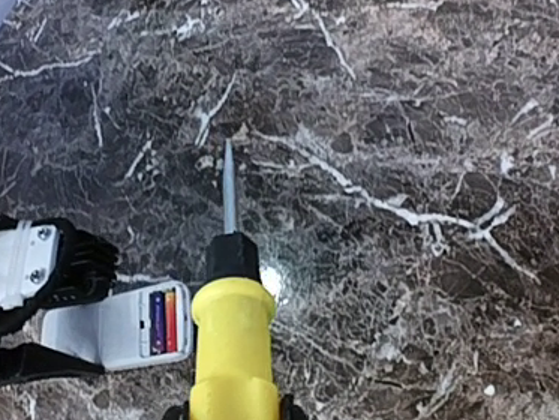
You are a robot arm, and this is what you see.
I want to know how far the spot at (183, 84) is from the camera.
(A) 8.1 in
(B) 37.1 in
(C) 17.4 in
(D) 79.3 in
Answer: (C) 17.4 in
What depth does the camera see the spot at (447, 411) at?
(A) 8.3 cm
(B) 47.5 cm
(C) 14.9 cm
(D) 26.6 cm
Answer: (D) 26.6 cm
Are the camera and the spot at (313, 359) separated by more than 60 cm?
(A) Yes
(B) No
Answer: (B) No
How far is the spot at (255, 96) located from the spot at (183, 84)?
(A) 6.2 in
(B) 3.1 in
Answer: (B) 3.1 in
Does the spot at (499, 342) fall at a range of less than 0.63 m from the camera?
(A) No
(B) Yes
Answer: (B) Yes
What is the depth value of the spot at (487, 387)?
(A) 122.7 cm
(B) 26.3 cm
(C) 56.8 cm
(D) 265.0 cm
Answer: (B) 26.3 cm
